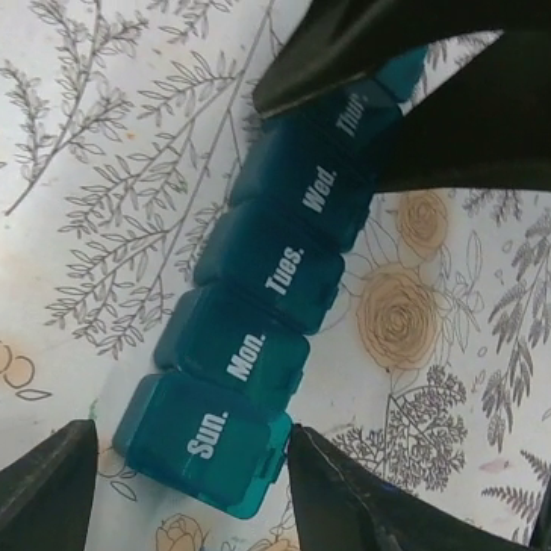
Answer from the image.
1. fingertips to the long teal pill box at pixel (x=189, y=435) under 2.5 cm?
Yes
